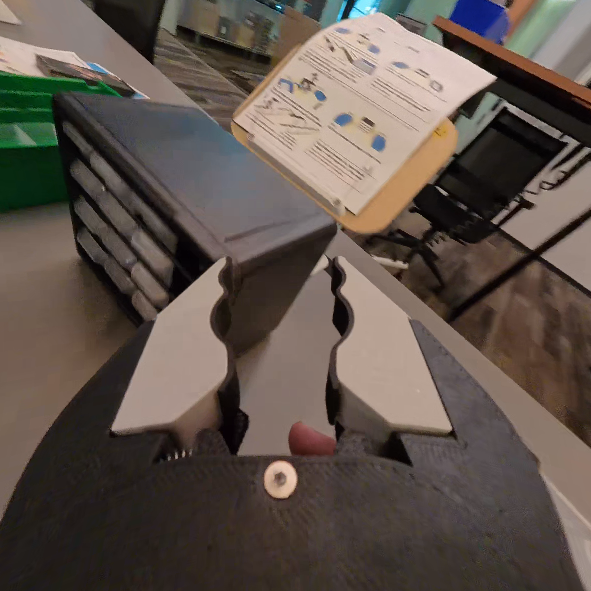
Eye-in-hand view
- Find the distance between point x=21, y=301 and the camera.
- 31.9 cm.
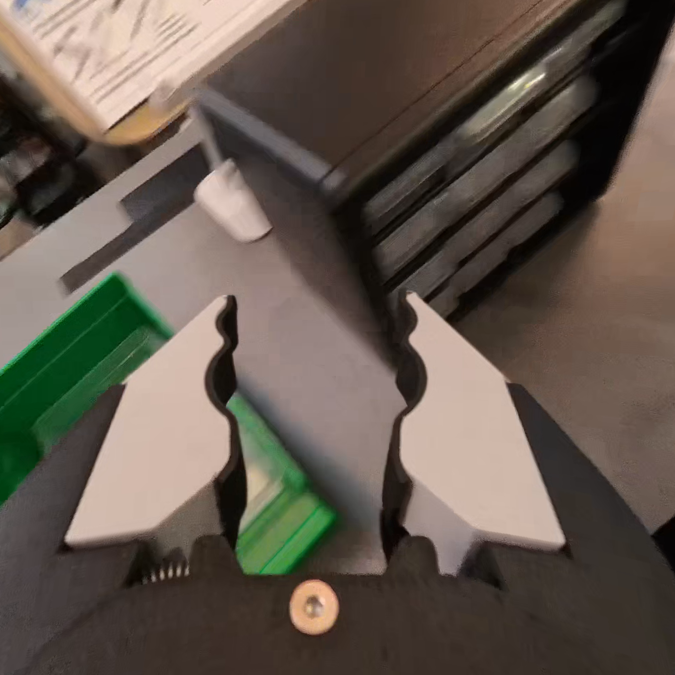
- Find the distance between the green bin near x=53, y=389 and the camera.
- 37.1 cm.
